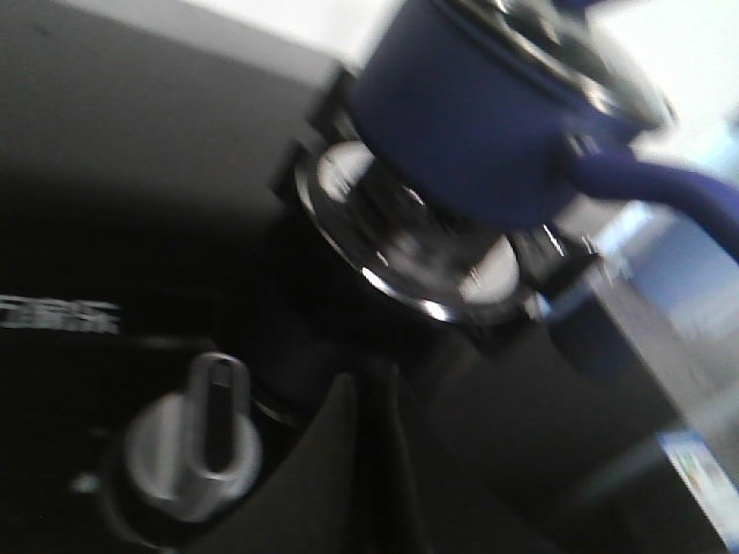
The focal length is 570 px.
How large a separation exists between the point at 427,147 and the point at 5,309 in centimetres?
19.5

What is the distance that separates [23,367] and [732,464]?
15.56 inches

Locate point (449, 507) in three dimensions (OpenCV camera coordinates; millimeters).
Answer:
(10, 31, 70)

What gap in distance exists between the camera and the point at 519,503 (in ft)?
0.859

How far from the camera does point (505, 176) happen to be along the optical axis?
278mm

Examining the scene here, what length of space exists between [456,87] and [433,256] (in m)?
0.100

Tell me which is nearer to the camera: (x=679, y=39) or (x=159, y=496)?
(x=159, y=496)

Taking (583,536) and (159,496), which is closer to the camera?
(159,496)

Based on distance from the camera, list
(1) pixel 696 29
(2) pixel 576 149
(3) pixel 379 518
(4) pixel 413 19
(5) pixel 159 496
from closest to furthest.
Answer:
(3) pixel 379 518 → (5) pixel 159 496 → (2) pixel 576 149 → (4) pixel 413 19 → (1) pixel 696 29

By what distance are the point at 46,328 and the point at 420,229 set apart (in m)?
0.189

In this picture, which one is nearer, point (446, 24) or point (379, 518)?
point (379, 518)

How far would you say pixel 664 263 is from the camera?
1.542 feet

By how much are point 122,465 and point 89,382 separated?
36mm

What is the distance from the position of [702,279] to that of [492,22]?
12.87 inches

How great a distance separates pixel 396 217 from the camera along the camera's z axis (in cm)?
32.8

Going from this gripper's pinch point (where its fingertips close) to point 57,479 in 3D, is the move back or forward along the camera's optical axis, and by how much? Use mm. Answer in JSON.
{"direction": "forward", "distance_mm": 66}

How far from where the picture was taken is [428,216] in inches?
12.64

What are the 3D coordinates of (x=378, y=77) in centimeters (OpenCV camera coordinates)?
(0.4, -9.2, 29.9)

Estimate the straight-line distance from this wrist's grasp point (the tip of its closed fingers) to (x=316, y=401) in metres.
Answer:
0.140

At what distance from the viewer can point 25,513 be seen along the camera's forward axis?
0.172 metres

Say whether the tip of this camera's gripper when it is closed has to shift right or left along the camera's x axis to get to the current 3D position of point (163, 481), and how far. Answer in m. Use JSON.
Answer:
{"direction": "left", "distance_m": 0.062}

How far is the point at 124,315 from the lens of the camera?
238 millimetres

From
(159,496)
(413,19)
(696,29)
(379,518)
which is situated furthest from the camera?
(696,29)

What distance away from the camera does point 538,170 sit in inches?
10.85

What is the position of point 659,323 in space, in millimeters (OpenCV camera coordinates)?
(229, 55, 454)

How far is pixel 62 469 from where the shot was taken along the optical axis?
0.185 metres

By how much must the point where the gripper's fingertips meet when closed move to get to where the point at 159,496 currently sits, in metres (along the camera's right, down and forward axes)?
(-0.062, 0.040, 0.056)
